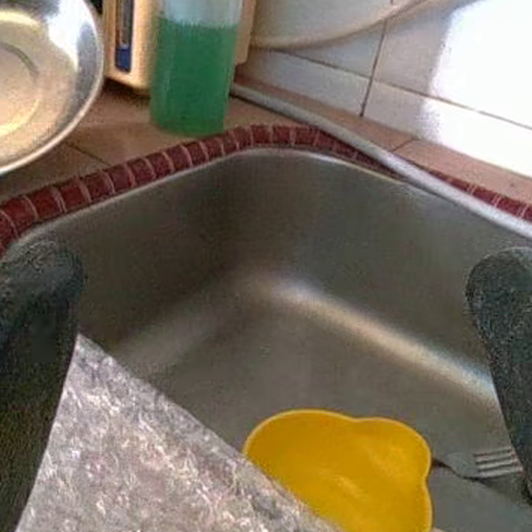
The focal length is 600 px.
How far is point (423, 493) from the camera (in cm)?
32.9
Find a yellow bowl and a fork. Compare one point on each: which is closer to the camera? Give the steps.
Yellow bowl: at (358, 471), depth ≈ 35.8 cm
Fork: at (471, 463), depth ≈ 40.6 cm
Compare the depths: 35.8 < 40.6
Answer: yellow bowl
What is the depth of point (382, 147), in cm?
49.9
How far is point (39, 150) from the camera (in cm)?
33.9
